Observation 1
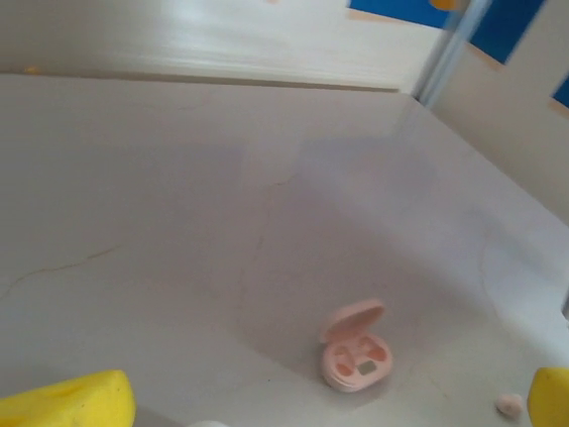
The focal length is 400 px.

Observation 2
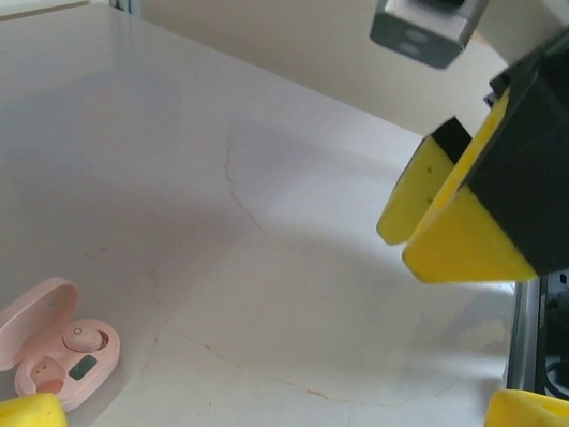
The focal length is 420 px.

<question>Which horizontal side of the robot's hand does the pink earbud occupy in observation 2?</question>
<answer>left</answer>
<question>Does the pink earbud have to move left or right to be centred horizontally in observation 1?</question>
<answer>left</answer>
